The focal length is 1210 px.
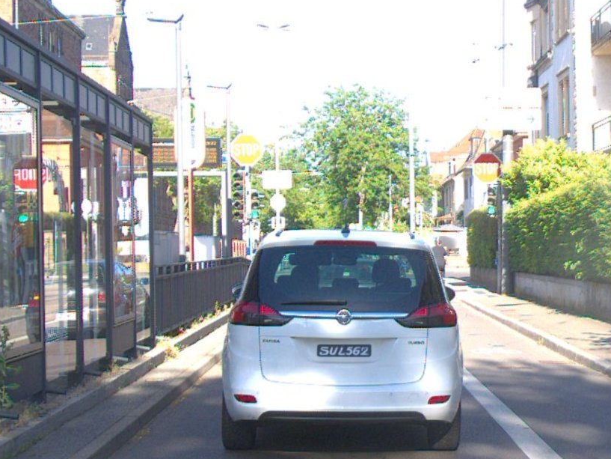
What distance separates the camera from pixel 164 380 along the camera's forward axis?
12.8 m

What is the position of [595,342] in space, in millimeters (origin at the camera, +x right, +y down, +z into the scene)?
(4413, 1644, 18067)

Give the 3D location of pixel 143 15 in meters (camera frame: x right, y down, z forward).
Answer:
(-3.03, -3.87, 23.56)

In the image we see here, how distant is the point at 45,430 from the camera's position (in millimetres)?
8939

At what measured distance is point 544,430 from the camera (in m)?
10.1

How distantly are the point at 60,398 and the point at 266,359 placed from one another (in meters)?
2.25

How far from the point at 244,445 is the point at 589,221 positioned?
607 inches

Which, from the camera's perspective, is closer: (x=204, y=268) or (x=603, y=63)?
(x=204, y=268)

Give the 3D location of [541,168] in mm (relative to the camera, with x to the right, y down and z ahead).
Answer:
(6236, -1550, 31580)

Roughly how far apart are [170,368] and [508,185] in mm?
21297

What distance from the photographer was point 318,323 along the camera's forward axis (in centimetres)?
837

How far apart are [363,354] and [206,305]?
12342mm

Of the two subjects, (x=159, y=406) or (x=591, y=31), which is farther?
(x=591, y=31)

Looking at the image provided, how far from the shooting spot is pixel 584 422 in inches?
412

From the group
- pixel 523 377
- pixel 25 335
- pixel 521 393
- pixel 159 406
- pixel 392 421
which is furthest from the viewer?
pixel 523 377

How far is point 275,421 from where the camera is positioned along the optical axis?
835cm

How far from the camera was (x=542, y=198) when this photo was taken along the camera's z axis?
27680 millimetres

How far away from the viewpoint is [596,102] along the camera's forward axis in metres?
41.6

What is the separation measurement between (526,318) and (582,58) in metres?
20.3

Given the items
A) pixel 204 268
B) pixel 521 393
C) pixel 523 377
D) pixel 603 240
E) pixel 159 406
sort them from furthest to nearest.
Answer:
pixel 603 240 → pixel 204 268 → pixel 523 377 → pixel 521 393 → pixel 159 406

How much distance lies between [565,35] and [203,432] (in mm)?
36203

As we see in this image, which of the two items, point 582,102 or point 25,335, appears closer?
point 25,335

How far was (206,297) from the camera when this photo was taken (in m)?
20.7
